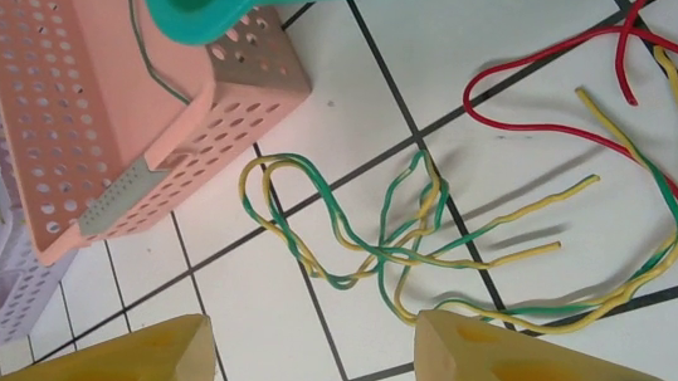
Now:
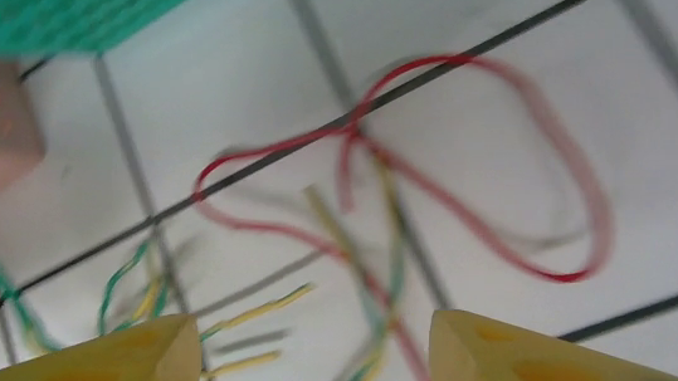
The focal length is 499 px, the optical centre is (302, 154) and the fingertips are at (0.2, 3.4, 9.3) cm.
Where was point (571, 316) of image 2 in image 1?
out of view
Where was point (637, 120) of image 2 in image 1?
out of view
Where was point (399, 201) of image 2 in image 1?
out of view
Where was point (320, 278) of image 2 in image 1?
[602, 171]
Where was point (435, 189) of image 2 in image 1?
out of view
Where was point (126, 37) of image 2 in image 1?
out of view
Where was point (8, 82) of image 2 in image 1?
[278, 31]
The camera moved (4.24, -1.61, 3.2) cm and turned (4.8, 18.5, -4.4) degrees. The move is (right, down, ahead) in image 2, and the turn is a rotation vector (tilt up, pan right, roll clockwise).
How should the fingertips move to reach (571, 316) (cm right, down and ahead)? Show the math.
Match in image 1: out of view, so can't triangulate
Estimated depth: about 16.1 cm
Right of the camera = (x - centre x) * depth / focal length = (571 - 302) * 16.1 / 499 = 8.7 cm
Down from the camera = (y - centre y) * depth / focal length = (316 - 154) * 16.1 / 499 = 5.2 cm
Offset = (right, down, depth) - fingertips = (8.7, 5.2, 16.1) - (0.2, 3.4, 9.3) = (8.5, 1.8, 6.8) cm
Would the fingertips close on that exact spot? no
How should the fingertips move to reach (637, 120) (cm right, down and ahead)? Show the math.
Match in image 1: out of view, so can't triangulate
Estimated depth: about 16.0 cm
Right of the camera: about 10.9 cm
Down from the camera: about -1.1 cm
Offset = (right, down, depth) - fingertips = (10.9, -1.1, 16.0) - (0.2, 3.4, 9.3) = (10.7, -4.5, 6.7) cm
Would the fingertips close on that exact spot? no
